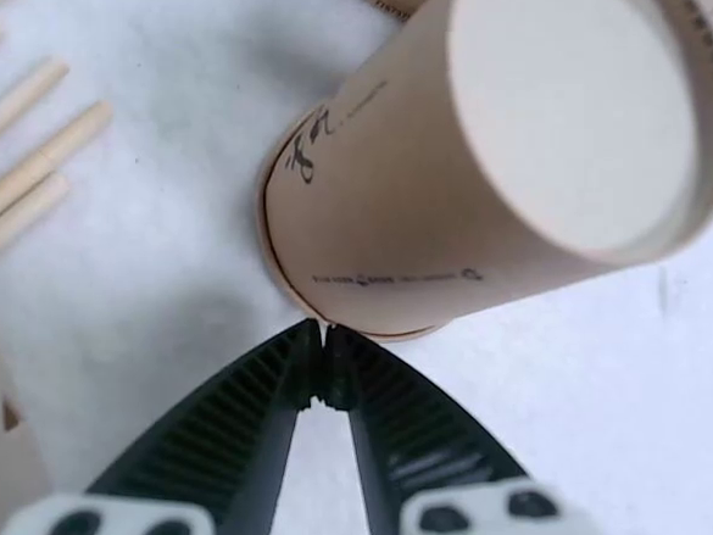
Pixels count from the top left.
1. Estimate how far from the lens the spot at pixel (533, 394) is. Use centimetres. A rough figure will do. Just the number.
16
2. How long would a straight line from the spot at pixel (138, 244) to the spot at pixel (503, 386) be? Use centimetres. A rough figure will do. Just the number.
10
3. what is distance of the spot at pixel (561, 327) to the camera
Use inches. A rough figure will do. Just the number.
6
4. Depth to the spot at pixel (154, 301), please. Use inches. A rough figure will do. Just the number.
5
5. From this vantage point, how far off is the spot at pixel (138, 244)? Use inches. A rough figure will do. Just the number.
5
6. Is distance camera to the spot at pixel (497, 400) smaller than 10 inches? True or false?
true
